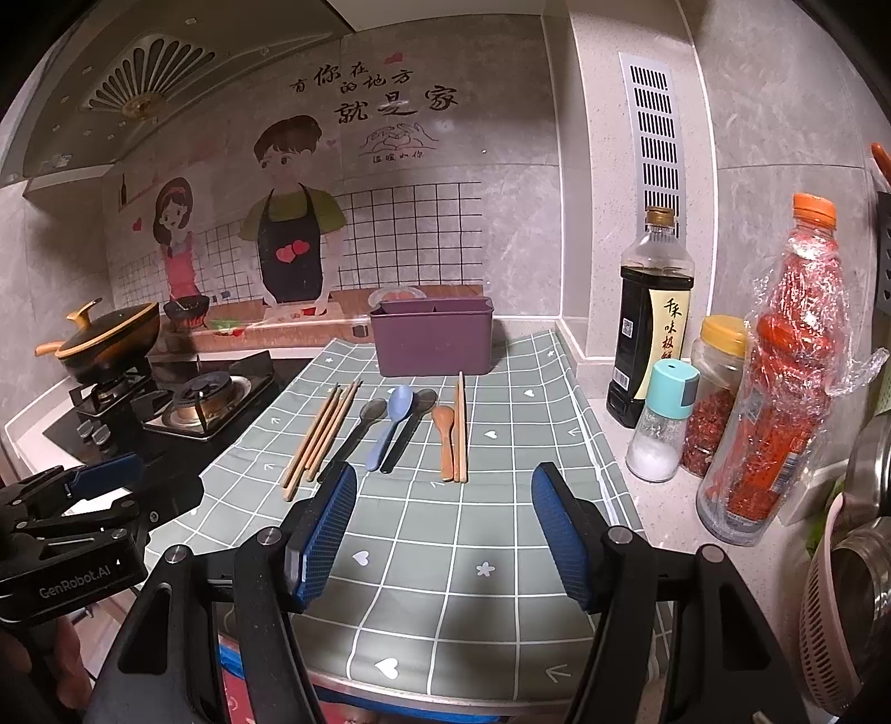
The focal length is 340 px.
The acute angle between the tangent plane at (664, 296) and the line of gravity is 1 degree.
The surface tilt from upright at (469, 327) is 1 degree.
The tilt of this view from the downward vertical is 67 degrees.
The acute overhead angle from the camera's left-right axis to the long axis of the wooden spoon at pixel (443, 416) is 89 degrees.
